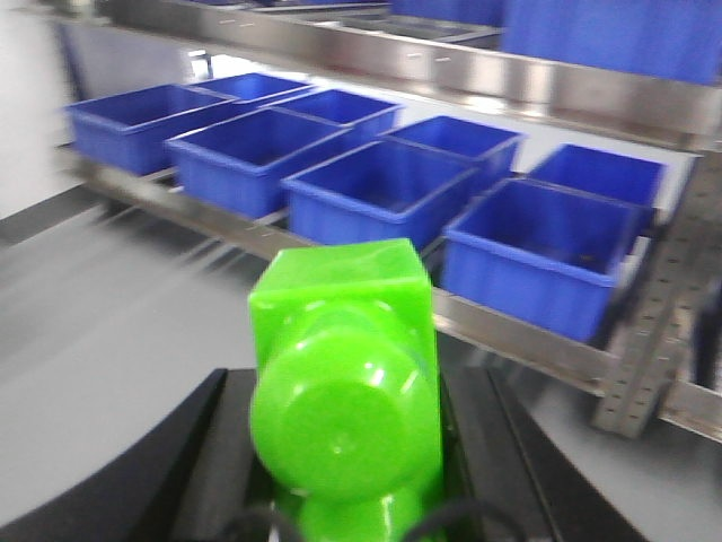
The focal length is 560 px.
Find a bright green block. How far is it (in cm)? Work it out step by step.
Position in the image: (346, 418)
Edges: (254, 396), (438, 388)
Size in pixels = √((438 − 254)² + (396 − 388)²) = 184 px
Actual size ≈ 3.1 cm
Depth = focal length × actual size / size in pixels = 560 × 3.1 / 184 = 9.4 cm
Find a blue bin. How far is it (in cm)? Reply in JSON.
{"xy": [385, 191], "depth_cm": 186.6}
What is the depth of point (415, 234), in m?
1.384
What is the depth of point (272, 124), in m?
2.007
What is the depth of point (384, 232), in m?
1.339
